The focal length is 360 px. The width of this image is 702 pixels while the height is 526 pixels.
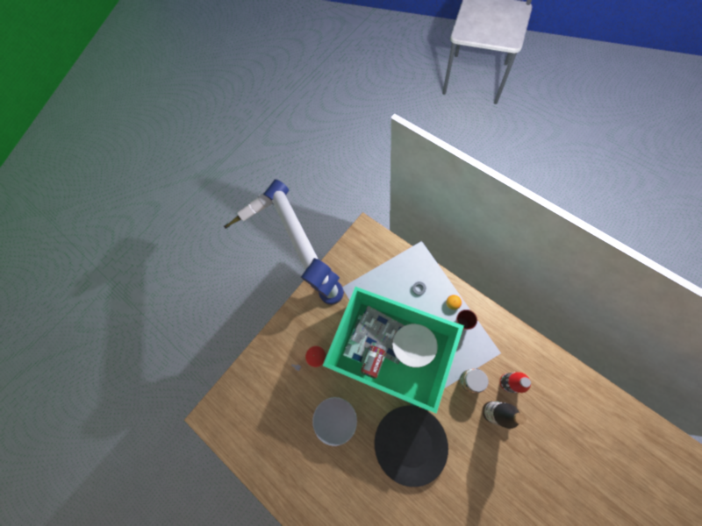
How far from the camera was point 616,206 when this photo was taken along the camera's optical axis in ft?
7.550

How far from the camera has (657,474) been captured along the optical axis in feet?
4.019

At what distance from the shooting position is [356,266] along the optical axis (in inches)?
61.82

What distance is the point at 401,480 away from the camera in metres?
1.273

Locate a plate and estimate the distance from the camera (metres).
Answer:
(415, 345), 1.351 metres

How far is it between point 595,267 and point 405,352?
2.353ft

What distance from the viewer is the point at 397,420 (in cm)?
134.8

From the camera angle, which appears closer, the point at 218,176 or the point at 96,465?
the point at 96,465

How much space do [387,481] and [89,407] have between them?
76.99 inches

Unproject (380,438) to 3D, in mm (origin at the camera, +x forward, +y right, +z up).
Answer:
(1327, 108, -648)

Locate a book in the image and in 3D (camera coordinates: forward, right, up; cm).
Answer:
[377, 331], at (136.7, 10.2, -26.1)

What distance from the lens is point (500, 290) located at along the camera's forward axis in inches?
74.64

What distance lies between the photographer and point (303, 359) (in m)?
1.462

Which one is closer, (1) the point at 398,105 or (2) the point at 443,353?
(2) the point at 443,353

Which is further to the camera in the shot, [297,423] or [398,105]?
[398,105]

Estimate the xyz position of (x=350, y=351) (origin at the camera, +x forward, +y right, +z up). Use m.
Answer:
(1.359, -0.002, -0.336)

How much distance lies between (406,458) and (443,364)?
36.9 cm

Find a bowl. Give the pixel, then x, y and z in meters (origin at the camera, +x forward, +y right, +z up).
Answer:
[334, 421], at (1.372, -0.062, -0.603)

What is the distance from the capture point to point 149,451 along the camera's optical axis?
6.857 feet

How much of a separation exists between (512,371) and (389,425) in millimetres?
511
